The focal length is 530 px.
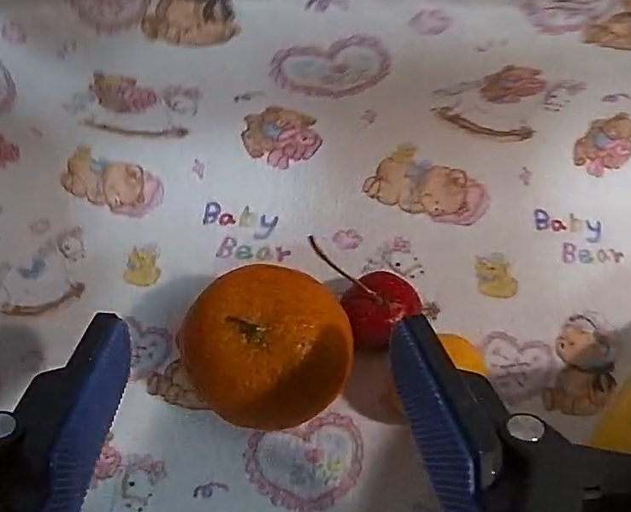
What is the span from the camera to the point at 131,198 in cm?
21.2

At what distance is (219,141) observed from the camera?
19.7 cm

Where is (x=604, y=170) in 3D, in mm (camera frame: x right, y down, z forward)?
(122, -32, 195)

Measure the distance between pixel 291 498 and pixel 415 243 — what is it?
0.332 ft

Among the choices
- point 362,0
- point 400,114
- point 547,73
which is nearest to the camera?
point 362,0

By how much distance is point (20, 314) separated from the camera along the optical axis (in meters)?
0.19

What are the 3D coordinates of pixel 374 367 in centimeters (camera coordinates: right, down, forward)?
(2.0, 3.7, 17.2)

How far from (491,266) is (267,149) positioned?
0.317 feet

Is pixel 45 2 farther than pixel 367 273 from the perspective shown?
No

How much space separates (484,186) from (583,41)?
0.252 feet

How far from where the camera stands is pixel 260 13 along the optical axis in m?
0.13

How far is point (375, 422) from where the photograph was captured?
0.16 metres

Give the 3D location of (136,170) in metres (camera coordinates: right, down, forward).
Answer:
(-0.075, -0.035, 0.209)

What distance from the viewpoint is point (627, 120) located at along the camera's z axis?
0.17m

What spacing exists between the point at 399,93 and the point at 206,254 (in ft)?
0.31

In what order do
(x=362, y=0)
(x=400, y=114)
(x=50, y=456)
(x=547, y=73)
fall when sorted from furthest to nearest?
(x=400, y=114), (x=547, y=73), (x=362, y=0), (x=50, y=456)

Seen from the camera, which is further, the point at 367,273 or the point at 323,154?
the point at 323,154

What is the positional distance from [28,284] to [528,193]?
207 mm

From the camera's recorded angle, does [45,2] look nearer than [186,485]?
Yes

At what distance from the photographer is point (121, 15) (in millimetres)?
135

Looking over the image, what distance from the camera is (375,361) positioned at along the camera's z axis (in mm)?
172

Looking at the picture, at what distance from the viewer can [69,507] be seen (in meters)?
0.07
